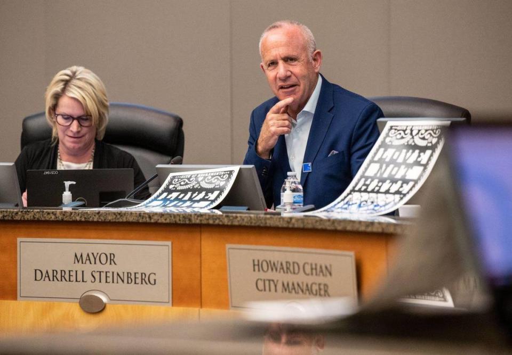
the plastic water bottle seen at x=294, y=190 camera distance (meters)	2.97
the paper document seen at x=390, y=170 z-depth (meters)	2.56
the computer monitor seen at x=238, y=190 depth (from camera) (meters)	2.79
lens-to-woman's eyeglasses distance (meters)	3.72
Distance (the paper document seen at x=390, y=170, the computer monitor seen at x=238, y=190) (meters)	0.45
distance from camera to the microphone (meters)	3.03
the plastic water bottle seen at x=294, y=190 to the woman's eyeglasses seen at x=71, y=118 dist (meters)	1.12
